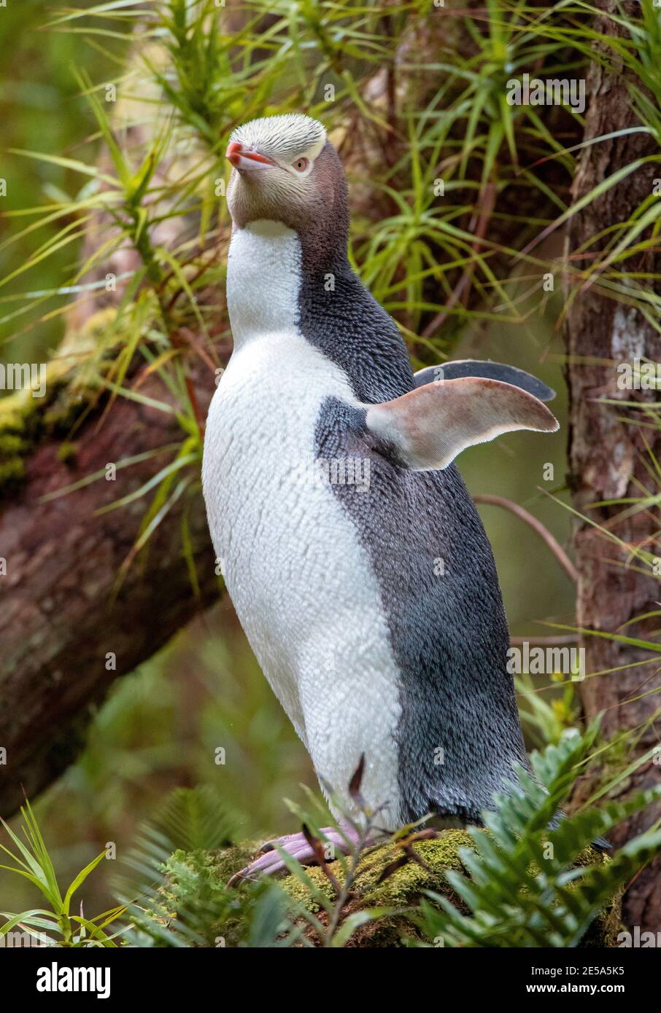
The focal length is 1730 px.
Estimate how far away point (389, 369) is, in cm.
153.8
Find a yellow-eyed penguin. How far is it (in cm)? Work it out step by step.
Pixel: (355, 503)
Edges: (270, 119), (422, 812)
Size in pixels = √((422 - 270)² + (812 - 119)²) = 709 px
Physical size ≈ 60.0 cm
Distance from the camera = focal length · physical size / size in pixels = 1730 · 60.0 / 709 = 146.4 cm
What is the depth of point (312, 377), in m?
1.484
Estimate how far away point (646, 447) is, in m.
1.754
